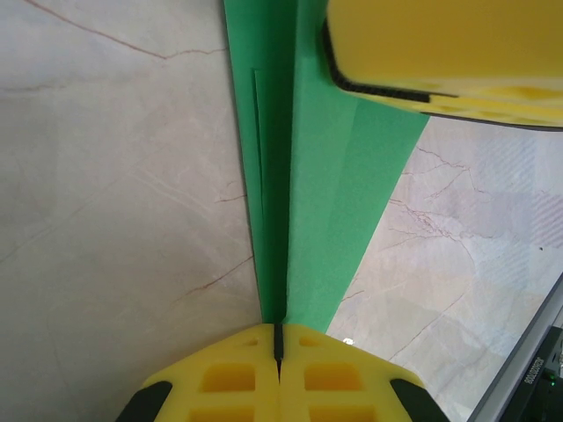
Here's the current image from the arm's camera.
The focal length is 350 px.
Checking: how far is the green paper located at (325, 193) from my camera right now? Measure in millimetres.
92 millimetres
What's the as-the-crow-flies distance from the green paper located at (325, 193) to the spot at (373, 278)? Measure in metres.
0.050 metres
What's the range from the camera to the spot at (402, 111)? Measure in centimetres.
12.1 centimetres
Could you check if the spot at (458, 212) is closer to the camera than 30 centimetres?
yes
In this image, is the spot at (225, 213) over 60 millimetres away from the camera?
yes
